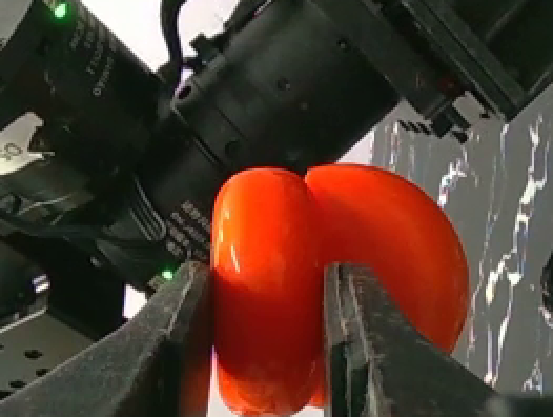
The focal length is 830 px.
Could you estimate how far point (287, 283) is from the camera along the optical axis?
142 millimetres

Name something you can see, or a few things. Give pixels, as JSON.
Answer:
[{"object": "open red charging case", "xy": [369, 260]}]

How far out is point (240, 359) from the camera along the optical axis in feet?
0.474

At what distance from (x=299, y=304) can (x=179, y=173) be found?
0.123 meters

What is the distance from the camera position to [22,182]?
24.7cm

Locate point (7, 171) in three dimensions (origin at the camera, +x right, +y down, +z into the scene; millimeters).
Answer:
(-78, -11, 243)

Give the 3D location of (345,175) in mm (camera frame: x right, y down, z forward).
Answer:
(14, -7, 164)

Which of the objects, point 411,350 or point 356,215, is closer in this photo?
point 411,350

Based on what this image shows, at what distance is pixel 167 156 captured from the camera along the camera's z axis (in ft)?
0.848

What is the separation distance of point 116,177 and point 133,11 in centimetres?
52.7

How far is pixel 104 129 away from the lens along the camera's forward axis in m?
0.241

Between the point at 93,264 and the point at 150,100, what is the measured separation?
0.069 meters

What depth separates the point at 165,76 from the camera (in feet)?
0.866

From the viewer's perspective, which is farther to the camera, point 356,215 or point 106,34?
point 106,34

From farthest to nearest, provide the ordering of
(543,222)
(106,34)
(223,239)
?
(543,222) → (106,34) → (223,239)

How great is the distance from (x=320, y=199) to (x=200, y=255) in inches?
4.35

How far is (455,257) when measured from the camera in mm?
163

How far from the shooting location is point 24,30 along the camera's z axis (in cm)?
21.9
